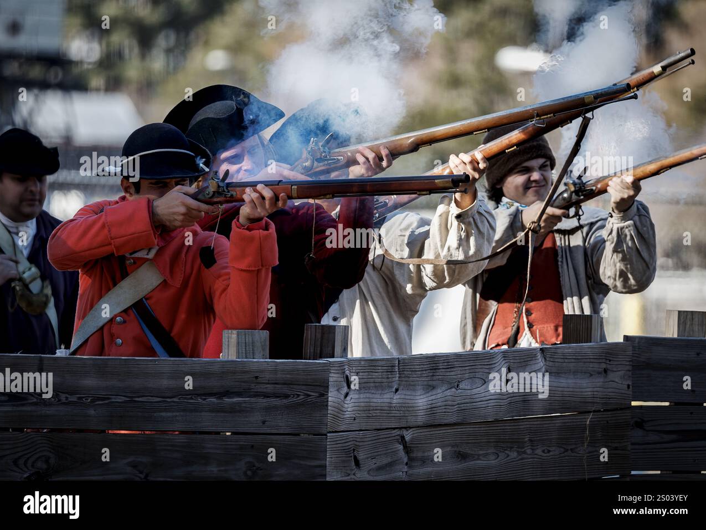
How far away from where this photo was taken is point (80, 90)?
1641 centimetres

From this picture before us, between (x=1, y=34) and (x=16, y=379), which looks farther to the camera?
(x=1, y=34)

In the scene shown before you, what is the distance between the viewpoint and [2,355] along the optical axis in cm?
462

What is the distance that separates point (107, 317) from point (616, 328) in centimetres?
1015

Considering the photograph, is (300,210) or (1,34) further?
(1,34)

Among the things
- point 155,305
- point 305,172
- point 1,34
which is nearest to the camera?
point 155,305

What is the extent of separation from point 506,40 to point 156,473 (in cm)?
892

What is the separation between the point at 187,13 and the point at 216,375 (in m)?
11.9

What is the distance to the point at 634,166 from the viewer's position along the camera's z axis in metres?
8.76

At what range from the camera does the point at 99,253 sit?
17.7ft

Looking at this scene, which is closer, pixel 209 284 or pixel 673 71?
pixel 209 284

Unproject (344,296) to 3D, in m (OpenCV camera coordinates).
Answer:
(-0.04, 0.15, 8.38)

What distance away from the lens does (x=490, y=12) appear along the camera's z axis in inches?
542

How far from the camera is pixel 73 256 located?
5408mm

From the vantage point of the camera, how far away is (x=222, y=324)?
5.47 meters

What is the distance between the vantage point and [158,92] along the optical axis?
630 inches

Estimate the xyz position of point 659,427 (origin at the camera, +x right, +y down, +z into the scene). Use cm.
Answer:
(114, 61, 640)

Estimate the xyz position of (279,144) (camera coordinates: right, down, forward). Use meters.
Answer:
(-0.34, -0.55, 7.92)

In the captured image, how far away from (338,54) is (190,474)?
5544 mm

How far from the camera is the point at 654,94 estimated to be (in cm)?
1089

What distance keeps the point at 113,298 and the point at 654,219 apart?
28.9ft

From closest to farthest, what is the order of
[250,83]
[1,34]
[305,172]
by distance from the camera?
1. [305,172]
2. [250,83]
3. [1,34]

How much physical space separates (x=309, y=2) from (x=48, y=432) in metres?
6.65
